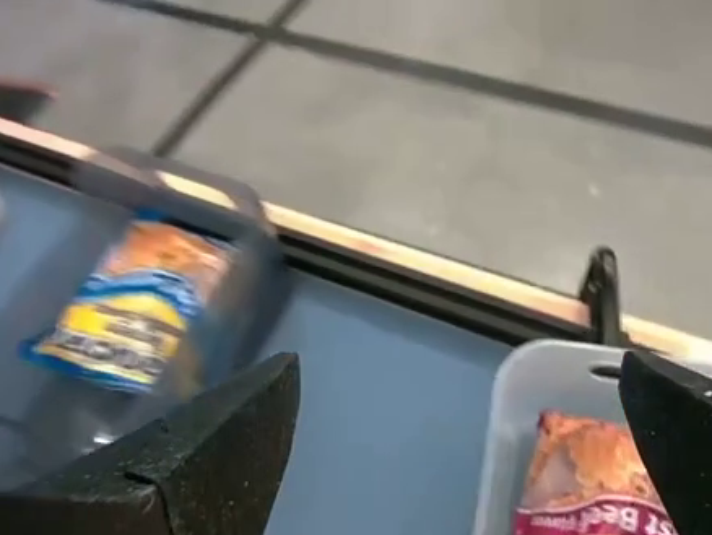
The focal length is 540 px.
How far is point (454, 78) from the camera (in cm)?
161.6
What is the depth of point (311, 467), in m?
0.30
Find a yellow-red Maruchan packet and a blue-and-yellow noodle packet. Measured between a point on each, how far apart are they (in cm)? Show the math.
Yellow-red Maruchan packet: pixel (594, 530), depth: about 21.4 cm
Blue-and-yellow noodle packet: pixel (135, 308), depth: about 31.7 cm
Gap across the image: about 25.6 cm
Depth gap = 31.7 - 21.4 = 10.3 cm
Total distance = sqrt(gap across the image^2 + depth gap^2) = sqrt(25.6^2 + 10.3^2) = 27.6 cm
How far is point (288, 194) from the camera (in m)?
1.48
